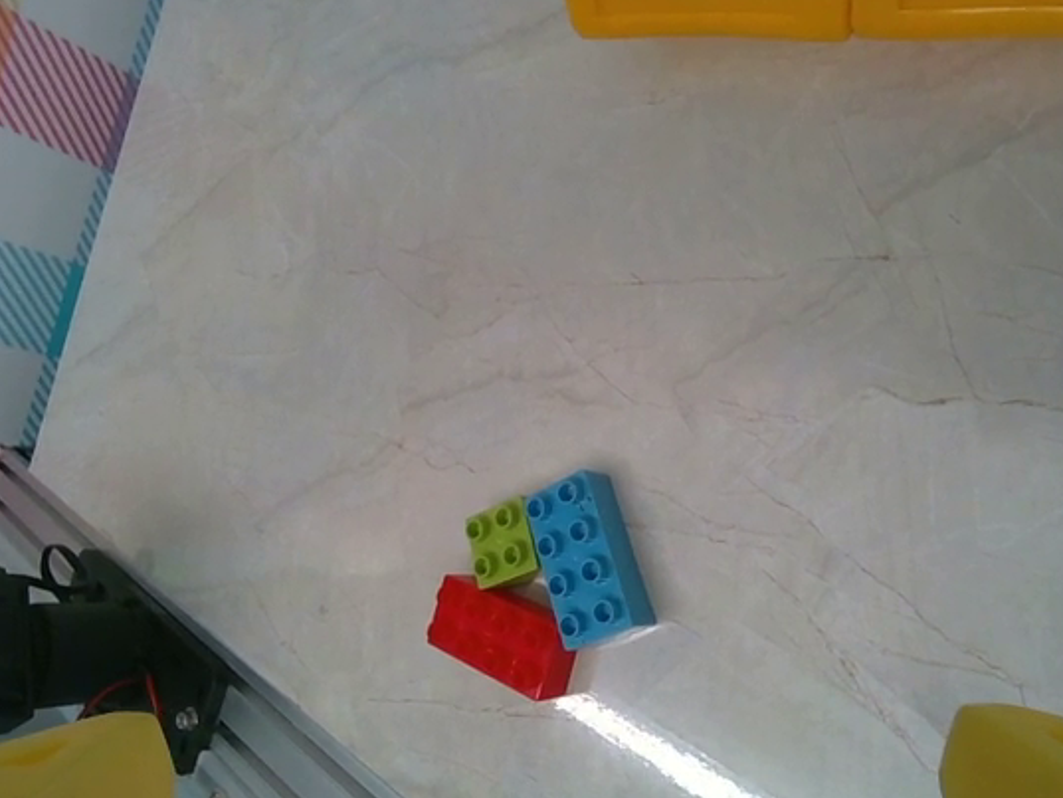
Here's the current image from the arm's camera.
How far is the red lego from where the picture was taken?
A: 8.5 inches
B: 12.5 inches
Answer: B: 12.5 inches
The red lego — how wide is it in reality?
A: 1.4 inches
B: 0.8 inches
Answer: A: 1.4 inches
